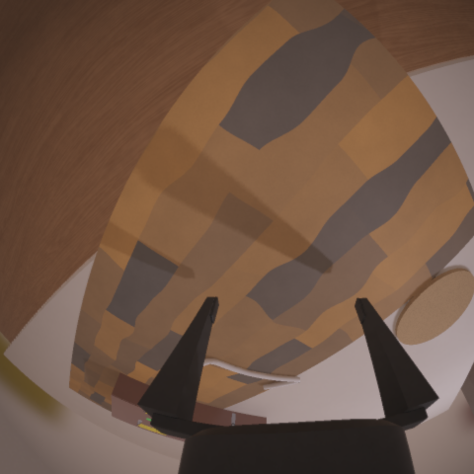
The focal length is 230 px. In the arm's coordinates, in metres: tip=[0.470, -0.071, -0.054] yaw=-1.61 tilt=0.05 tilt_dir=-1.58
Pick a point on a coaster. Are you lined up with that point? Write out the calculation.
Coaster: at (435, 306)
Going straight down, the gripper lands at: (286, 286)
Offset right in the image ≈ 0.136 m
Offset up in the image ≈ -0.033 m
Image right, in the arm's axes = (cos(yaw), sin(yaw)) = (cos(-1.61), sin(-1.61)) = (-0.039, -0.999)
Image up, in the arm's axes = (-sin(yaw), cos(yaw)) = (0.999, -0.039)
Move = offset right * image right + offset up * image up = 0.136 * (-0.039, -0.999) + (-0.033) * (0.999, -0.039) = (-0.038, -0.135) m
Target = tip + move = (0.470, -0.071) + (-0.038, -0.135) = (0.432, -0.206) m
Distance to move = sqrt((-0.038)^2 + (-0.135)^2) = 0.140 m
Lined up (within 0.02 m)? 0.140 >= 0.02, so no
